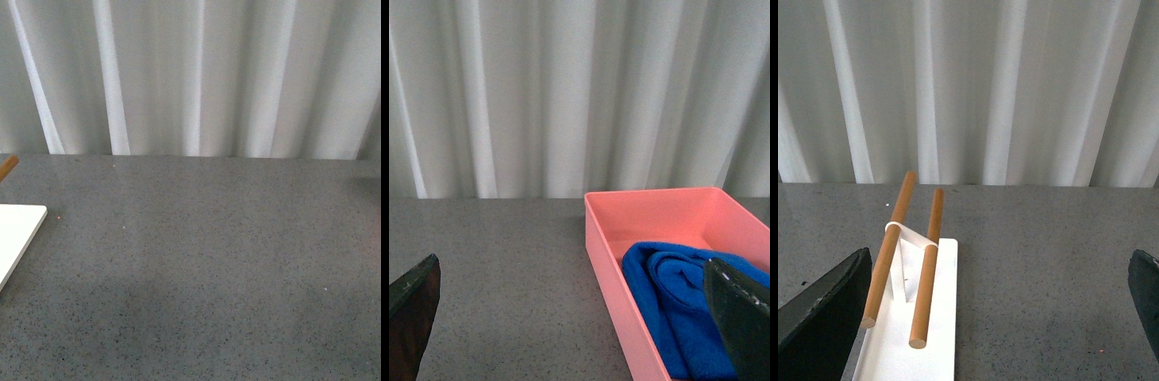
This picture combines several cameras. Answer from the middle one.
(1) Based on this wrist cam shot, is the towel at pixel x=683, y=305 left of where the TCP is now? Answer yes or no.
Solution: no
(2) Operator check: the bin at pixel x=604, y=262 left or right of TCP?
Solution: That's right.
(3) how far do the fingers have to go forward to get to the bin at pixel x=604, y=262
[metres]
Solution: About 0.251 metres.
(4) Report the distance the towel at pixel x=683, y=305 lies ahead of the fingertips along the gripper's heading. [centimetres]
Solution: 19.0 centimetres ahead.
